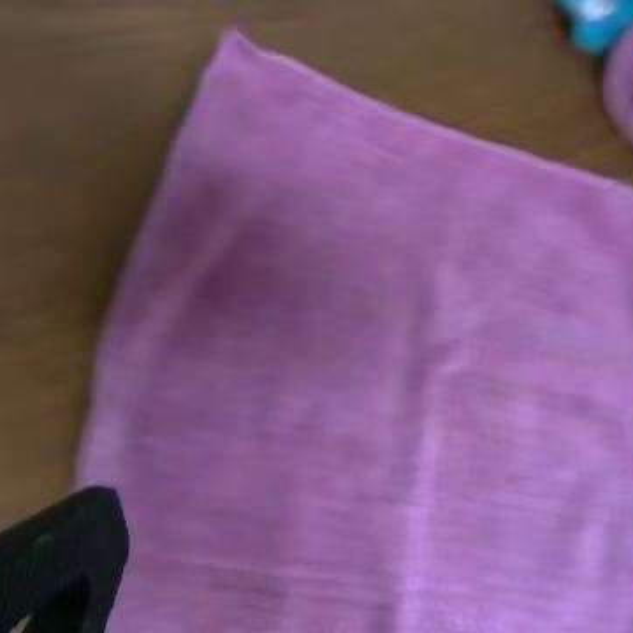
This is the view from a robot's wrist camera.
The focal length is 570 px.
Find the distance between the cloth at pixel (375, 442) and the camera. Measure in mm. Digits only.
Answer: 275
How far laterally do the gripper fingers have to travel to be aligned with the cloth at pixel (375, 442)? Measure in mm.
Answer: 2 left
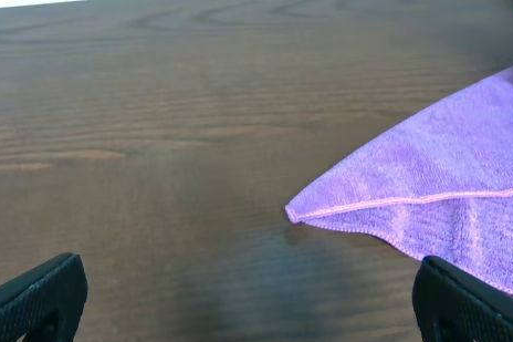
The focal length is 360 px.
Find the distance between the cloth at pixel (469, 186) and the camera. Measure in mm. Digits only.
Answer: 276
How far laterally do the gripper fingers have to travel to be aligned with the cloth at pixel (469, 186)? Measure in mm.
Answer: 173 right
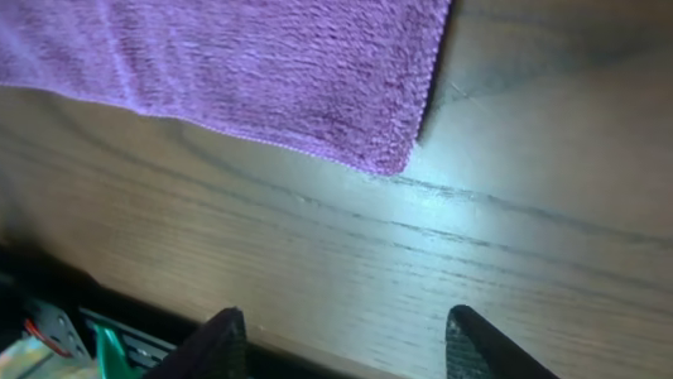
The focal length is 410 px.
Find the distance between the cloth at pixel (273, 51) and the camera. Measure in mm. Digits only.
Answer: 158
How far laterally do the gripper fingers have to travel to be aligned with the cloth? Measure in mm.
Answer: 27 left
